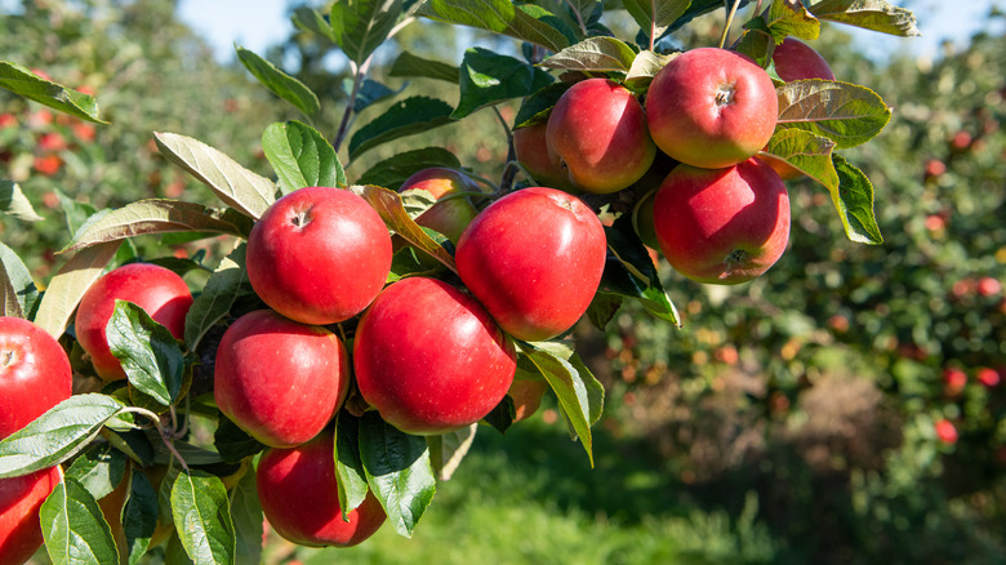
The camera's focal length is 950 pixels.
[request] Estimate how far pixel (721, 179) lies from the ripe red apple at pixel (431, 357) in the physical scene. [centimeters]
[reply] It's about 15.8 cm.
[request] How far from the camera would you say the ripe red apple at pixel (431, 357) is, in centimeters?
[reply] Somewhere near 40.5 cm.
[request] how far away is pixel (544, 241) from the camera in this shot
[centimeters]
[reply] Pixel (544, 241) sits about 40.6 cm away.
[request] If I'm looking through this camera, how far away is the green leaf at pixel (157, 222), in centimeters?
[reply] Close to 46.5 cm.
[request] How far does the camera sit from pixel (721, 179), in centimeters?
[reply] I'd say 43.9 cm.
[request] depth of pixel (394, 383)
[centimeters]
[reply] It's about 40.6 cm away.
